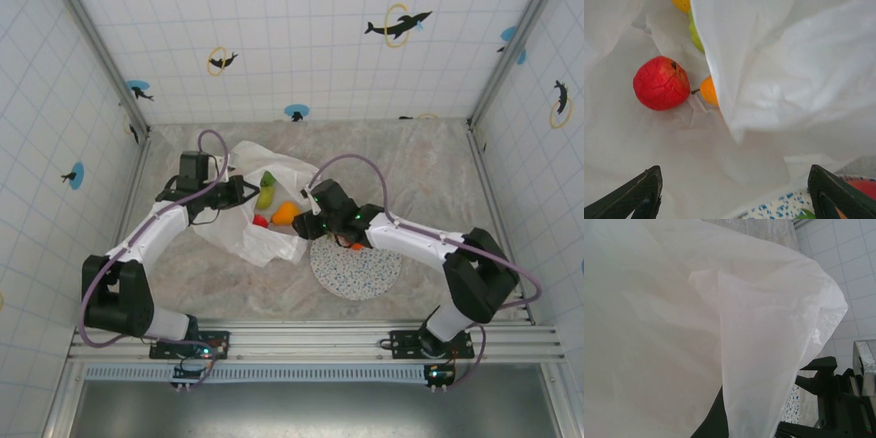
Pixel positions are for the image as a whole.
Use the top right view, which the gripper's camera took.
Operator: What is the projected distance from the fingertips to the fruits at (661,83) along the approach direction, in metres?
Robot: 0.113m
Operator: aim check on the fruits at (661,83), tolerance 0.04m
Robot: nope
